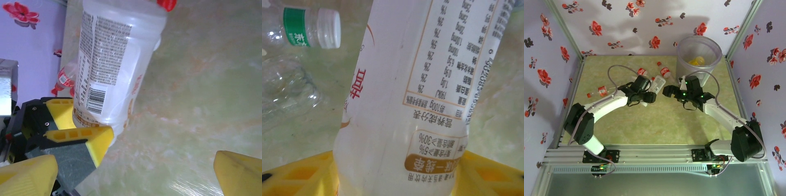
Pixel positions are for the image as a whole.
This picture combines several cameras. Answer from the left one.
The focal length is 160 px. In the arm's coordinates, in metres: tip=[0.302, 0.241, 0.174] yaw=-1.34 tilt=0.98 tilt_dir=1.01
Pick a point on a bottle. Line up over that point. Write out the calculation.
Bottle: at (110, 61)
Spot straight below the gripper: (226, 141)
Error right in the image ≈ -0.026 m
Error up in the image ≈ 0.071 m
Image right, in the arm's axes = (cos(yaw), sin(yaw)) = (cos(-1.34), sin(-1.34)) = (0.229, -0.973)
Image up, in the arm's axes = (-sin(yaw), cos(yaw)) = (0.973, 0.229)
Move = error right × image right + error up × image up = -0.026 × (0.229, -0.973) + 0.071 × (0.973, 0.229) = (0.063, 0.042) m
New position = tip + move = (0.302, 0.241) + (0.063, 0.042) = (0.365, 0.283) m
Length of the move = √(0.063² + 0.042²) = 0.076 m
Lined up before moving (within 0.02 m)? 0.076 ≥ 0.02, so no
